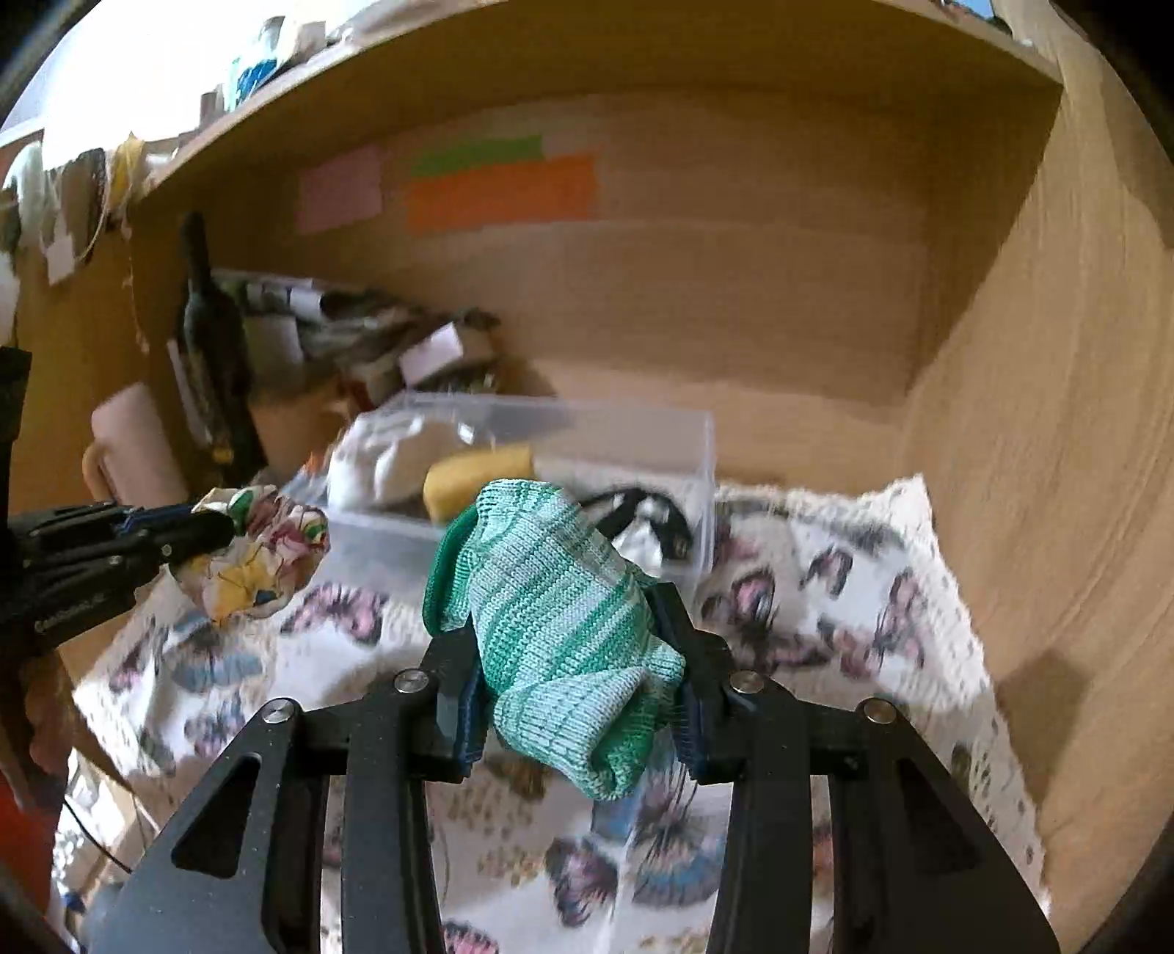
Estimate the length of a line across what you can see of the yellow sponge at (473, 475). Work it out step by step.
True span ~ 7.0 cm
Edge pixels: (423, 501), (531, 447)
Span in pixels = sqrt((531 - 423)**2 + (501 - 447)**2) = 121 px
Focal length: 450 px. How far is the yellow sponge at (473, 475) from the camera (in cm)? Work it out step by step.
Distance = focal length * true span / span in pixels = 450 * 7.0 / 121 = 26.0 cm
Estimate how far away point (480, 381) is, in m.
0.422
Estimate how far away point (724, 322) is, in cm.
38.4
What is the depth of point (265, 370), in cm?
36.8
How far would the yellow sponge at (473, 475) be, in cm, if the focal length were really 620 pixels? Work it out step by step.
Distance = focal length * true span / span in pixels = 620 * 7.0 / 121 = 35.9 cm
